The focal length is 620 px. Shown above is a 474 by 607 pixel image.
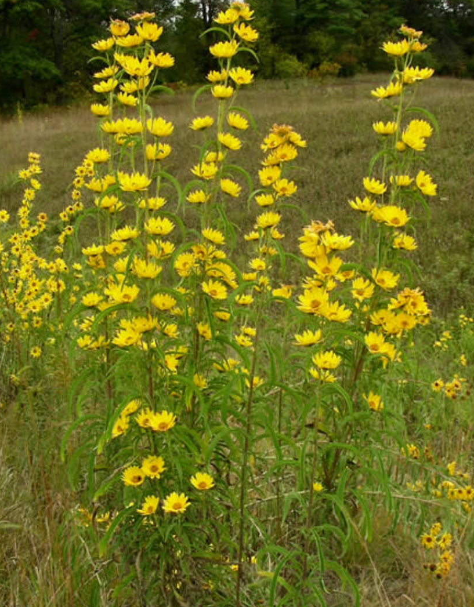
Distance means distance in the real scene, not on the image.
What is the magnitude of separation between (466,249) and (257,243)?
4.01 m

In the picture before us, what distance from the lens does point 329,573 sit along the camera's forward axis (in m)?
2.15

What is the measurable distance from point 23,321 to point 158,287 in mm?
1846

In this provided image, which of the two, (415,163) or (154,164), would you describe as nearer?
(154,164)

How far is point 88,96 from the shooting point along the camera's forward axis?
2234 cm

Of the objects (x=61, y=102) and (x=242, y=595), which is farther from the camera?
(x=61, y=102)

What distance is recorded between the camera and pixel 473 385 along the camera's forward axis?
4032 mm

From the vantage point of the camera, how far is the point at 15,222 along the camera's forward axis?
30.7ft

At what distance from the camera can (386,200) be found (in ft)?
8.10

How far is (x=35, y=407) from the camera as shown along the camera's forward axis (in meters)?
2.94

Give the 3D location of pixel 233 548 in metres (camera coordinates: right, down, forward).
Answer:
(-0.01, 0.64, 1.64)

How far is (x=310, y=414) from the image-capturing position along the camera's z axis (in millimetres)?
2160

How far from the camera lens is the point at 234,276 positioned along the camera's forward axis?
168 centimetres

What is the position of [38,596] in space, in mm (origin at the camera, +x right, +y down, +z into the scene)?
(-548, 810, 1723)

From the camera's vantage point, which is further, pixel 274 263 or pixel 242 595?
pixel 274 263

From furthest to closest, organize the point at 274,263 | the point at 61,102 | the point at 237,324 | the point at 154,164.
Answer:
the point at 61,102
the point at 274,263
the point at 237,324
the point at 154,164

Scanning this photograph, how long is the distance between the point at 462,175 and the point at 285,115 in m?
5.05

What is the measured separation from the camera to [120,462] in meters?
1.76

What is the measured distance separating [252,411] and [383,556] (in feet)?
3.21

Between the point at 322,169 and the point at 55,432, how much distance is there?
6.29 metres

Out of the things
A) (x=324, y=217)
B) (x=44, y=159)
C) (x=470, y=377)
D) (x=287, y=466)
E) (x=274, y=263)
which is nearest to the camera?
(x=287, y=466)

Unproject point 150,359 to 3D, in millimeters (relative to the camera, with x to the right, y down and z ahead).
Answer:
(-212, 136, 1520)

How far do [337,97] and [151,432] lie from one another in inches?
577
